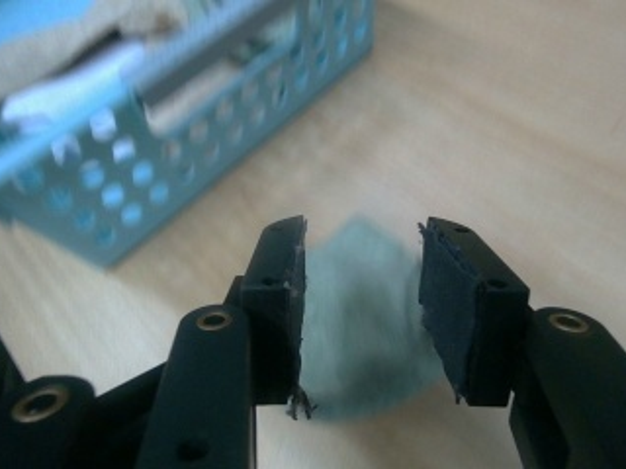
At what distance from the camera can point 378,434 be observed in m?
0.153

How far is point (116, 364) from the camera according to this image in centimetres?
17.9

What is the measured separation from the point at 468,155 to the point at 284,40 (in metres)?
0.102

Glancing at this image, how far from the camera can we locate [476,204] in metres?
0.192

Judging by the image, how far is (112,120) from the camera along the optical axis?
15.2cm

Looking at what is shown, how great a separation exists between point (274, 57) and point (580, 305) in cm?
16.5

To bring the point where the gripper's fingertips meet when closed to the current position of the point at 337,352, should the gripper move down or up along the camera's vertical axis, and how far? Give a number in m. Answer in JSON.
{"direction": "down", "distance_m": 0.041}

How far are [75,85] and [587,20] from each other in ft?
0.964

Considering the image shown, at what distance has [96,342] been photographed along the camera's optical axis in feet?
0.607

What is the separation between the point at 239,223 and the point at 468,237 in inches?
5.16

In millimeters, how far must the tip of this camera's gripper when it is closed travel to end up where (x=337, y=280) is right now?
72

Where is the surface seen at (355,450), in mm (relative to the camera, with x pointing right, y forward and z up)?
(15, 151, -77)

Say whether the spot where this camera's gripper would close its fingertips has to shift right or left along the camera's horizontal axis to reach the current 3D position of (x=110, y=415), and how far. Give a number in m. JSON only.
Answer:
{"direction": "left", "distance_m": 0.041}

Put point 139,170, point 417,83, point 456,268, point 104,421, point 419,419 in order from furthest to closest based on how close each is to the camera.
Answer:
point 417,83
point 139,170
point 419,419
point 456,268
point 104,421

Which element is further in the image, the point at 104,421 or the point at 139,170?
the point at 139,170

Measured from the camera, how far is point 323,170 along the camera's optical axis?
21.2 centimetres

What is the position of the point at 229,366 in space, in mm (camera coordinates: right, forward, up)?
(-12, 62, -19)

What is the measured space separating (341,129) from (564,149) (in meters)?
0.109

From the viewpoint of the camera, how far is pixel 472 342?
75mm

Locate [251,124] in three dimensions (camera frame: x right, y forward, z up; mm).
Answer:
(-30, 208, 54)

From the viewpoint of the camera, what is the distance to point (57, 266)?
0.206 m

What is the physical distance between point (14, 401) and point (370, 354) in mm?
128

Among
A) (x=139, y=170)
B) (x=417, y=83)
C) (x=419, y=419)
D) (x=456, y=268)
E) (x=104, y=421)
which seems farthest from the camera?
(x=417, y=83)

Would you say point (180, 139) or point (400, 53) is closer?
point (180, 139)

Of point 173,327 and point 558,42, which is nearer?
point 173,327

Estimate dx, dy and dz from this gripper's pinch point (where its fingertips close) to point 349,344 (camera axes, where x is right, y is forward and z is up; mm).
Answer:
(3, 57, -38)

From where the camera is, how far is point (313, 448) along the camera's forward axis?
0.154 metres
